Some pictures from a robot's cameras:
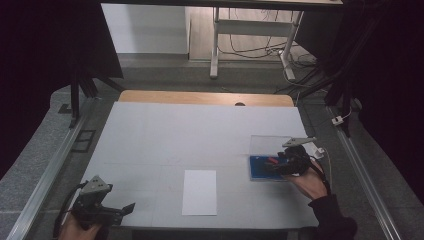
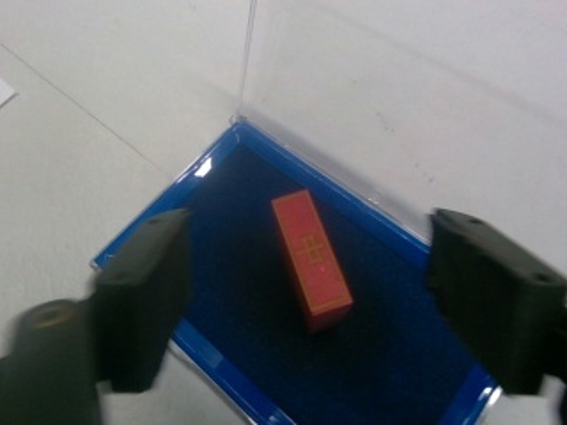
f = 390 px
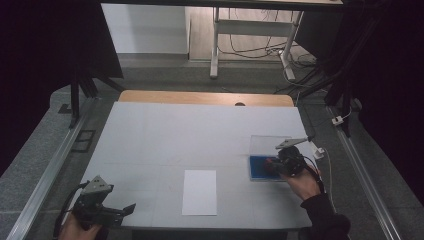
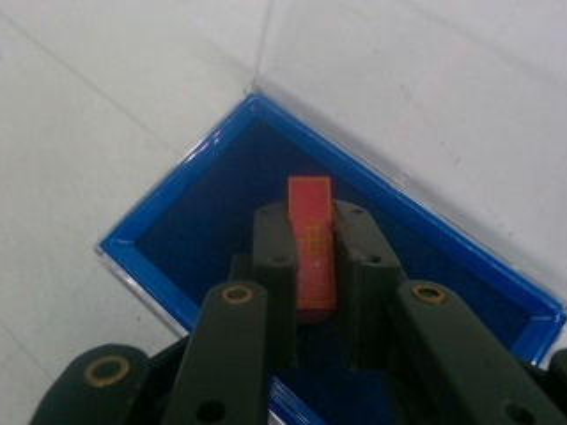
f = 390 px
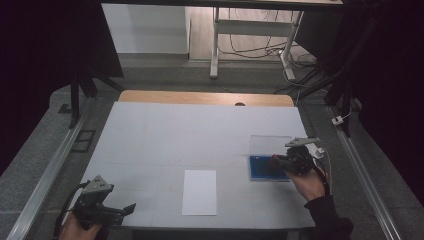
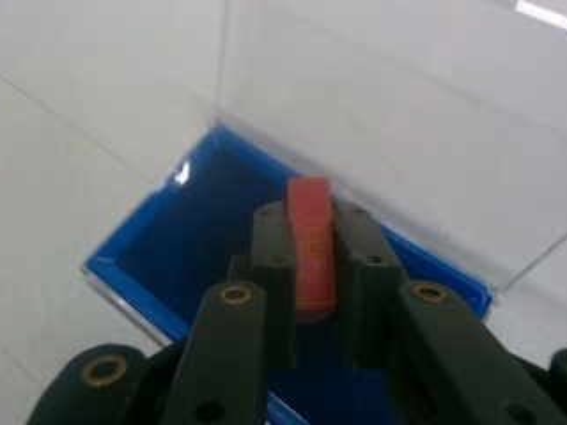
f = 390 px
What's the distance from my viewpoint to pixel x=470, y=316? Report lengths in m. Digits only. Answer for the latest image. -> 0.066
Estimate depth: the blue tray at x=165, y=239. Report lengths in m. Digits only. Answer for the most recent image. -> 0.153
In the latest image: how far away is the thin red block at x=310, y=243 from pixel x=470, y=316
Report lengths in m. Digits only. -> 0.039
